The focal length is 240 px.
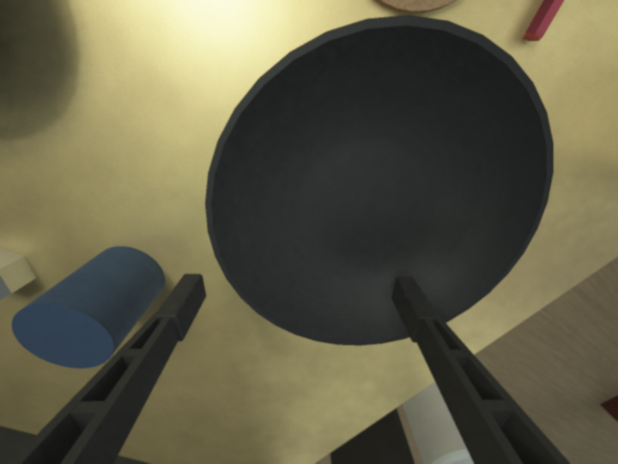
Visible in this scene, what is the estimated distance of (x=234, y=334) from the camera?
211 millimetres

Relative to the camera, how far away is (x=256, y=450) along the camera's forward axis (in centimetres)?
29.9

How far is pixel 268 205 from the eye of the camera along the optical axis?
149 millimetres

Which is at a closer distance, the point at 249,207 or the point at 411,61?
the point at 411,61

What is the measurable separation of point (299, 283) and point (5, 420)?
35.5 cm

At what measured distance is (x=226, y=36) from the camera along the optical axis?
4.75 inches

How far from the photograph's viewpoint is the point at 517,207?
13.4 cm

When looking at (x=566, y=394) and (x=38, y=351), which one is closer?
(x=38, y=351)

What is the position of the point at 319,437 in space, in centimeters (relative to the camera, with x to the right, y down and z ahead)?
(1.3, 24.5, 29.1)

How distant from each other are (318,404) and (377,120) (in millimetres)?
277

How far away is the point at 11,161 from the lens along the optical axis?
0.467 ft

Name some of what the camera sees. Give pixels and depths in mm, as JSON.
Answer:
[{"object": "bowl", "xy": [378, 178], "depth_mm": 151}, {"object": "cylinder", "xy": [90, 308], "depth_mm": 125}]

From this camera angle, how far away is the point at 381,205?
15.9 cm

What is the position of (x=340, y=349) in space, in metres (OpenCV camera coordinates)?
(0.029, 0.107, 0.224)

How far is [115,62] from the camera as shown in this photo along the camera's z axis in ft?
0.405

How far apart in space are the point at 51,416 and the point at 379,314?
35.1 centimetres

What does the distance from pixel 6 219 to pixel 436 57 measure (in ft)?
0.864
